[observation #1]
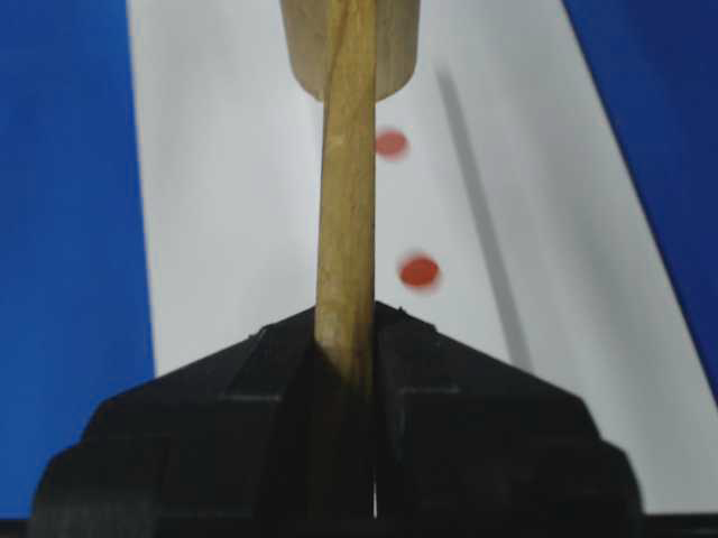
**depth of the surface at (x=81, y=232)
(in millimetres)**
Around 326 millimetres.

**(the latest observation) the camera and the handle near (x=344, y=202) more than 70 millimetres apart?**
Yes.

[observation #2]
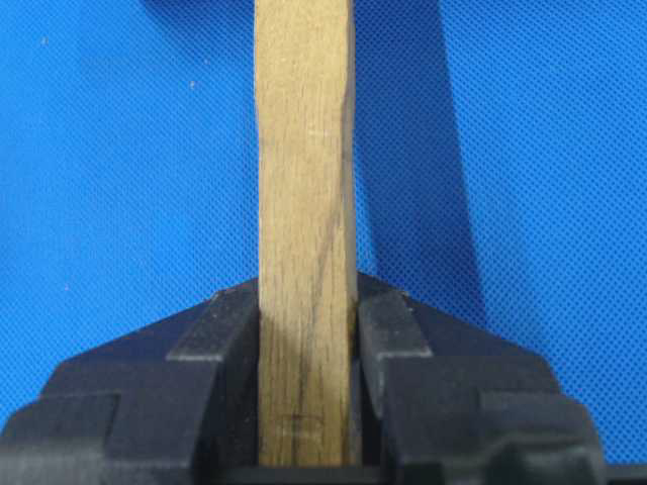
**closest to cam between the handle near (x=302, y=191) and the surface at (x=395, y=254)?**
The handle near (x=302, y=191).

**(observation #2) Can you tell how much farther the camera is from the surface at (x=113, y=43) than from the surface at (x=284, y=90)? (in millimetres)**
Around 62 millimetres.

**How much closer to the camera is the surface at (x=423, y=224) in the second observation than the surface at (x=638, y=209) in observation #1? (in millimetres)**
178 millimetres.

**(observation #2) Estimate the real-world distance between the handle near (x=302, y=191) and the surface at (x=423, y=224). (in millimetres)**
Around 52 millimetres.

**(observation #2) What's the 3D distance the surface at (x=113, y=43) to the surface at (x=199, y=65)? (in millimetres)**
Around 26 millimetres.

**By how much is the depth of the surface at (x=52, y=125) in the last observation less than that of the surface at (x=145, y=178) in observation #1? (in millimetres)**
157 millimetres.

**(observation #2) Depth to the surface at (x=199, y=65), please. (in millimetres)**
Around 175 millimetres.

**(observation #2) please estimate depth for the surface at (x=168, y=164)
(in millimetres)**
Around 172 millimetres.

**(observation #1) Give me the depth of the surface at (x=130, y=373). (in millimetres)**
Around 300 millimetres.

